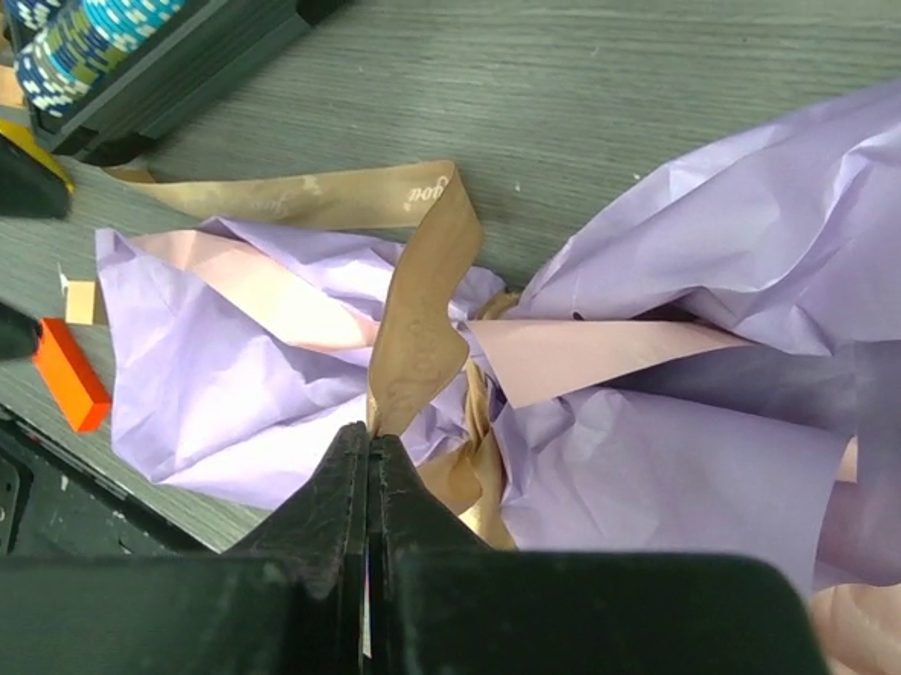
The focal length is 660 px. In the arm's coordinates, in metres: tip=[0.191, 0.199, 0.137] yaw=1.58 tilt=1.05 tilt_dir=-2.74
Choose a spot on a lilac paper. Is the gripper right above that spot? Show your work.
Lilac paper: at (825, 232)
Spot straight below the gripper: (483, 432)
Gap right in the picture ≈ 0.088 m
Gap up in the picture ≈ 0.045 m
Picture right, in the arm's axes = (cos(yaw), sin(yaw)) = (cos(1.58), sin(1.58)) = (-0.009, 1.000)
Picture up, in the arm's axes = (-sin(yaw), cos(yaw)) = (-1.000, -0.009)
Move = gap right · picture right + gap up · picture up = 0.088 · (-0.009, 1.000) + 0.045 · (-1.000, -0.009) = (-0.046, 0.088) m
New position = tip + move = (0.191, 0.199) + (-0.046, 0.088) = (0.145, 0.287) m
Distance to move = √((-0.046)² + 0.088²) = 0.099 m
Lined up (within 0.02 m)? 0.099 ≥ 0.02, so no
